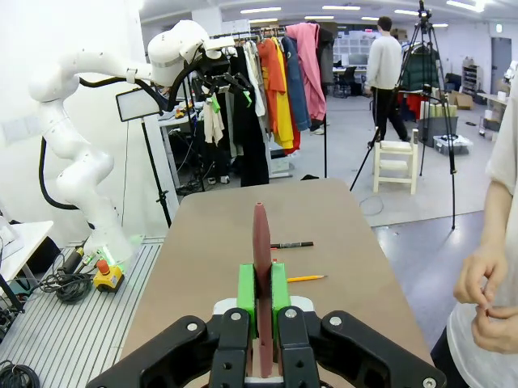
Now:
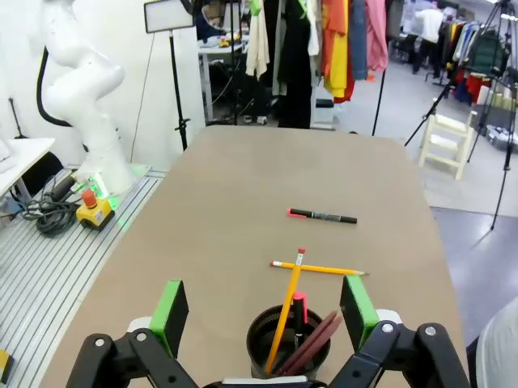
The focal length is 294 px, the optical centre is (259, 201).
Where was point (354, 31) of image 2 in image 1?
[293, 88]
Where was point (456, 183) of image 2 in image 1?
[412, 198]
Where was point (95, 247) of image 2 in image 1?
[114, 307]
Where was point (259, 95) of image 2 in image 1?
[218, 157]
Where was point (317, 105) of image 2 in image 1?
[272, 157]
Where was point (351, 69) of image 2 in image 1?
[295, 122]
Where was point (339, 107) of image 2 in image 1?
[292, 154]
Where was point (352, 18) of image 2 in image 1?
[289, 76]
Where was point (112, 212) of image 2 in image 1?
[122, 276]
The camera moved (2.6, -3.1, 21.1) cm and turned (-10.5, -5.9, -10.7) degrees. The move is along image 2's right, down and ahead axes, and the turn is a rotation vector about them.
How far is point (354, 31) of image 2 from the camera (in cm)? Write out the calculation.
In image 1: (293, 88)
Lens distortion: too large to triangulate
Depth ≈ 138.5 cm
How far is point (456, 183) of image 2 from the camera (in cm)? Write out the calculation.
In image 1: (412, 198)
Lens distortion: too large to triangulate
Depth ≈ 219.7 cm
